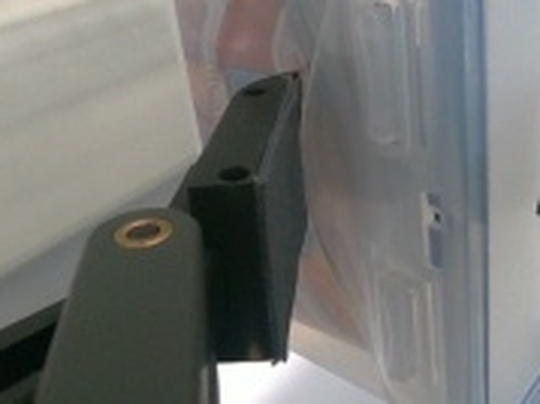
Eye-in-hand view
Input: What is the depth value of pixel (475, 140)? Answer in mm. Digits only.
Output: 112
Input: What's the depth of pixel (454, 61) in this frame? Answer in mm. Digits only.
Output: 103
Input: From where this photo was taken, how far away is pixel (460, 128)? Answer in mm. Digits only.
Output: 110
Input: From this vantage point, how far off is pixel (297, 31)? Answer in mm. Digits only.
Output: 132
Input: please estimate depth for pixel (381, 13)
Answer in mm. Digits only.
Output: 106
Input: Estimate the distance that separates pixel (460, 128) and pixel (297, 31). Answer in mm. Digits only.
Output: 41
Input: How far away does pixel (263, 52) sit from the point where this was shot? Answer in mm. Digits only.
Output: 146
